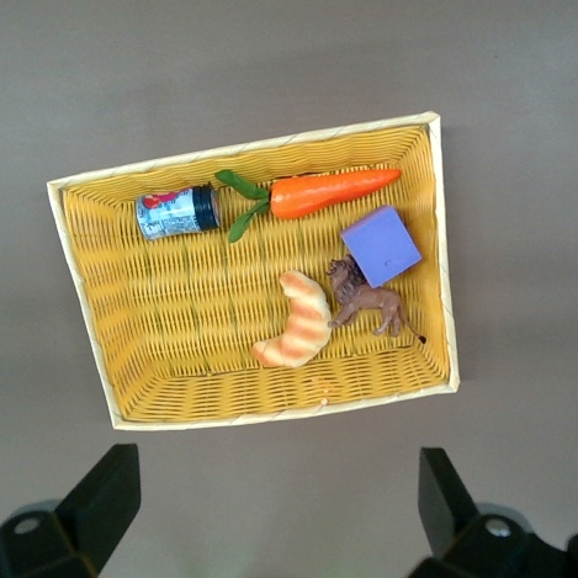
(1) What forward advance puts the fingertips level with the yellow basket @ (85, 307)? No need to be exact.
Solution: 14in
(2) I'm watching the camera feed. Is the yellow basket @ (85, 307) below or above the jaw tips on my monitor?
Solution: above
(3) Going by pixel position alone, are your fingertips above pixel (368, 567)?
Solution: yes
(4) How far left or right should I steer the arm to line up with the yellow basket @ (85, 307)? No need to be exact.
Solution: 9in to the left
